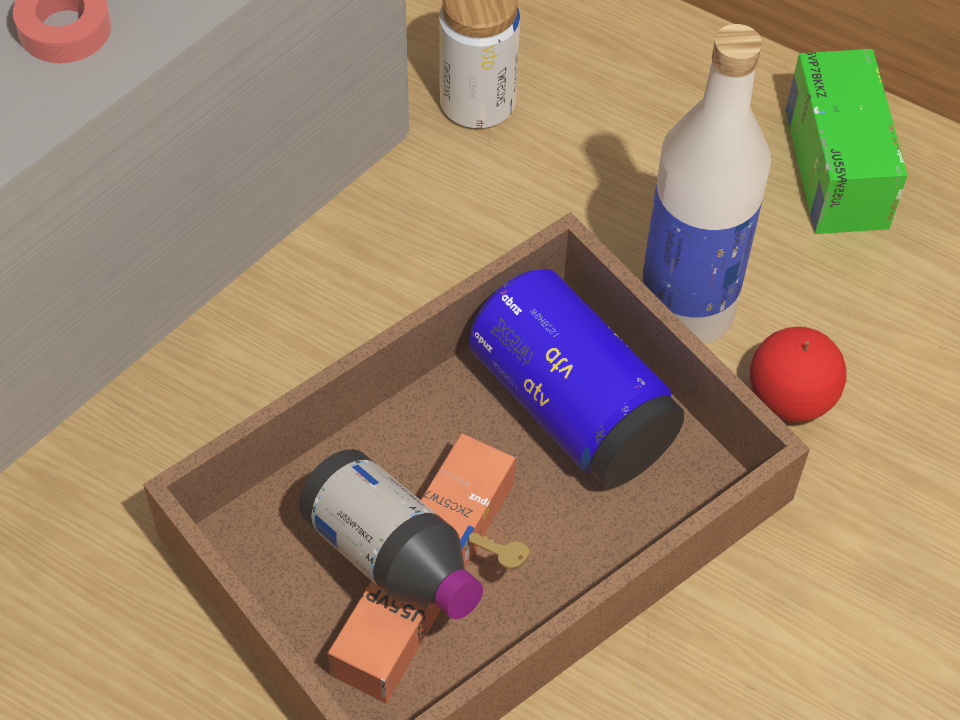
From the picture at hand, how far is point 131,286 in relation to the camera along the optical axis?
1326 millimetres

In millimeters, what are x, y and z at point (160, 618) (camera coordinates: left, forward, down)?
(223, 1281, 180)

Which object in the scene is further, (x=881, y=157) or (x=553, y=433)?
(x=881, y=157)

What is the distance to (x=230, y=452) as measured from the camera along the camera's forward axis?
4.187 ft

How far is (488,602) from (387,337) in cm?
20.2

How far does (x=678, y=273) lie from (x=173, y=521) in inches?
15.85

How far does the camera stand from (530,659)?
119.5 cm

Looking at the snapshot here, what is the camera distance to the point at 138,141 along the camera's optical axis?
1.23 meters

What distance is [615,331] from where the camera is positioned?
140.3 cm

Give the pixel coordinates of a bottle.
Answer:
[388, 534]

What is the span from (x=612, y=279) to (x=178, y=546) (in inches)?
14.60

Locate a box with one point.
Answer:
(403, 628)

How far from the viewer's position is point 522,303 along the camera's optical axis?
1.32 metres

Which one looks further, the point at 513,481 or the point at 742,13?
the point at 742,13

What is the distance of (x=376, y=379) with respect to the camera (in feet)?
4.40

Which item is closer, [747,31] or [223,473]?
[747,31]

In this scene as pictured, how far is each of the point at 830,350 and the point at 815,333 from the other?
18 mm

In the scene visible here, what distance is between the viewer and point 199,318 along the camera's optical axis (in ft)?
4.64

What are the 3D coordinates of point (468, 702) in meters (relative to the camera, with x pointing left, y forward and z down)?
(0.007, 1.174, 0.219)
